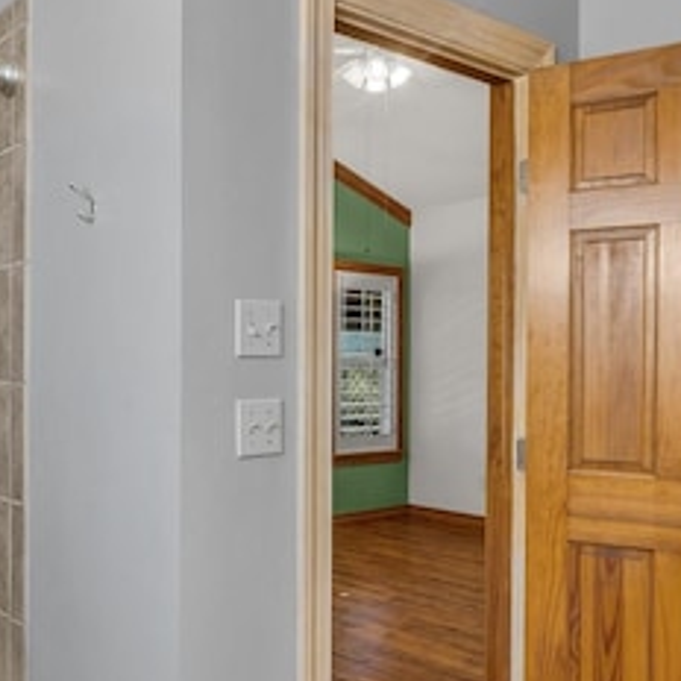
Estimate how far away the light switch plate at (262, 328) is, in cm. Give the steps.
Edges: (259, 299), (259, 358)
Physical span ≈ 11.9 cm
Span in pixels = 358 - 299 = 59 px
Focal length ≈ 860 px
Distance = focal length × physical span / span in pixels = 860 × 11.9 / 59 = 173.5 cm
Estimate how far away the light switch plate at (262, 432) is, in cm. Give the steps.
Edges: (259, 398), (259, 457)
Physical span ≈ 12.0 cm
Span in pixels = 457 - 398 = 59 px
Distance = focal length × physical span / span in pixels = 860 × 12.0 / 59 = 174.9 cm
